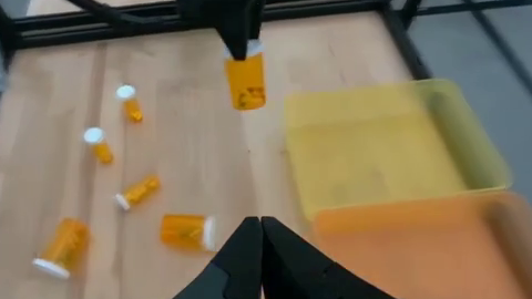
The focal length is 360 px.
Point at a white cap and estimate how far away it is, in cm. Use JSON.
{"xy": [45, 266], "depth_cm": 42.6}
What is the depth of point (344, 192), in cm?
50.4
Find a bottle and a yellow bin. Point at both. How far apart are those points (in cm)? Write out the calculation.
Bottle: pixel (141, 189), depth ≈ 50.7 cm
Yellow bin: pixel (388, 143), depth ≈ 54.2 cm
Gap in the image plane ≈ 37.3 cm
Depth gap = 54.2 - 50.7 = 3.5 cm
Distance = √(gap in the image plane² + depth gap²) = √(37.3² + 3.5²) = 37.5 cm
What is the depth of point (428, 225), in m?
0.47
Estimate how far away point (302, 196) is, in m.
0.49
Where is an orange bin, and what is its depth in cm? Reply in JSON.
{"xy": [459, 250], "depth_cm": 45.0}
